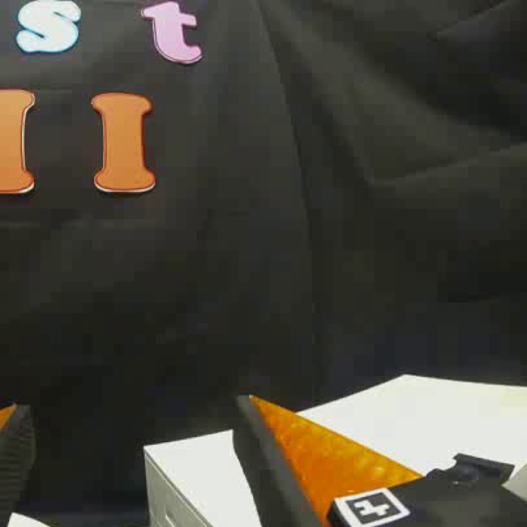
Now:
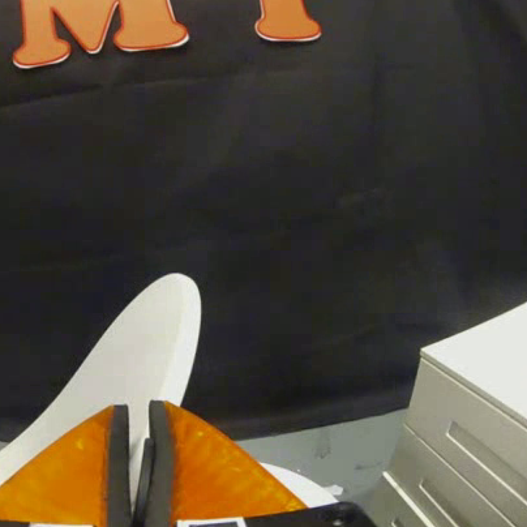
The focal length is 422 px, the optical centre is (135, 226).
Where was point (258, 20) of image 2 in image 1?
[99, 172]
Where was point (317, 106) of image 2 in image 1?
[138, 250]
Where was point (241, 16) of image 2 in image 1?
[87, 165]
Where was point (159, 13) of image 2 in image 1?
[14, 161]
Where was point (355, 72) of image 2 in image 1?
[179, 219]
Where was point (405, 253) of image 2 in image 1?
[224, 381]
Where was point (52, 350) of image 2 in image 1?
out of view
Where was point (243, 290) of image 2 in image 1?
[62, 403]
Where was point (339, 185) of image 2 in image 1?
[154, 320]
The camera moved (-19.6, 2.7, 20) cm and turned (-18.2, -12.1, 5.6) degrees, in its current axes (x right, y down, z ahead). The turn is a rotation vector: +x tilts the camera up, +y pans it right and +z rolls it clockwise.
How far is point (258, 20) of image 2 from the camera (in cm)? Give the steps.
In image 1: (99, 172)
Lens distortion: too large to triangulate
Depth ≈ 84.4 cm
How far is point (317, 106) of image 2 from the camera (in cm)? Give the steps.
In image 1: (138, 250)
Lens distortion: too large to triangulate
Depth ≈ 89.9 cm
